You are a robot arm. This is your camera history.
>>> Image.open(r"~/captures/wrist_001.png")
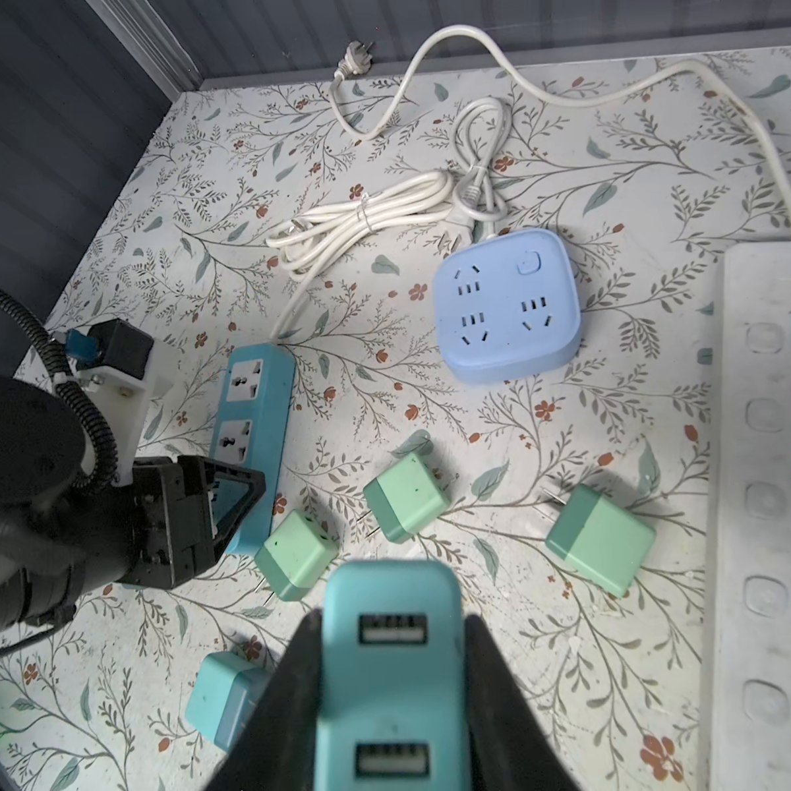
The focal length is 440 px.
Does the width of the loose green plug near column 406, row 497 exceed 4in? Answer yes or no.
no
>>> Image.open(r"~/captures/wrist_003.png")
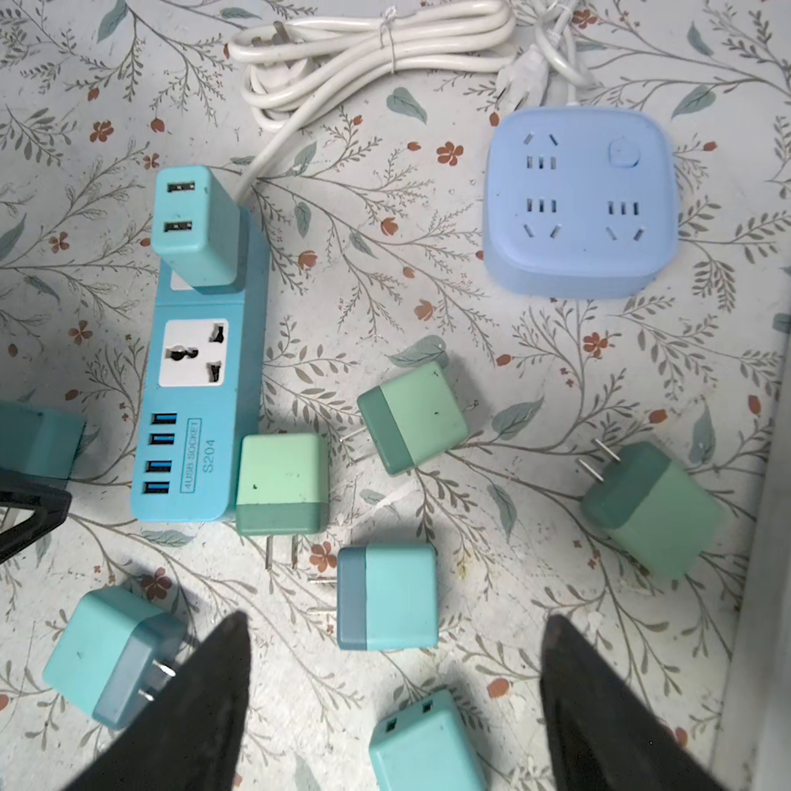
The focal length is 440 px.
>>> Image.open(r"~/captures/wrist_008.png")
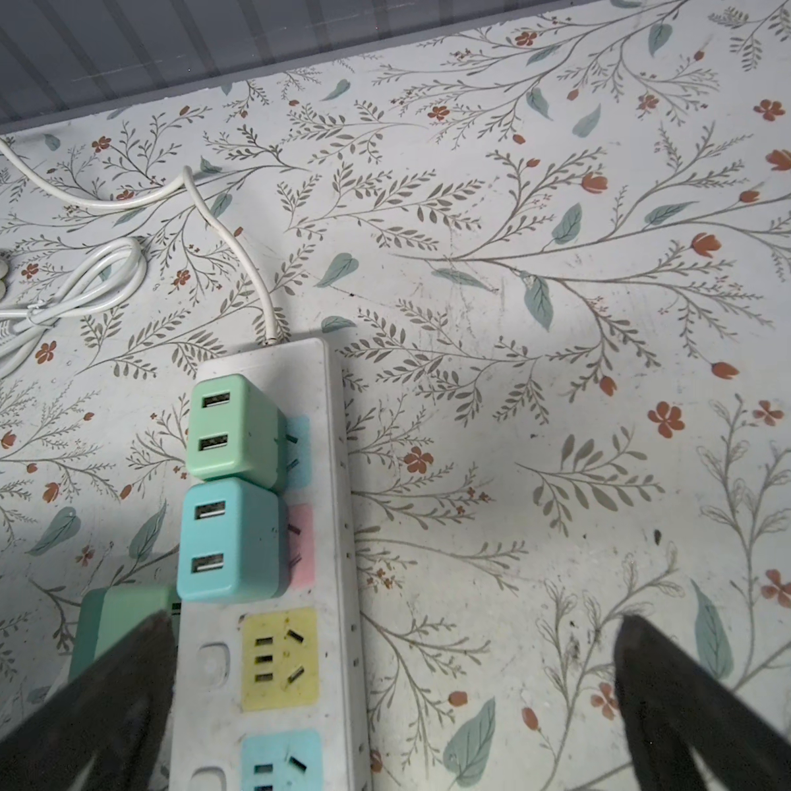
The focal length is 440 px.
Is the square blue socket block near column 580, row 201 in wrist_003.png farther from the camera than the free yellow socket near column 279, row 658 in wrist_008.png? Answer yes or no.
yes
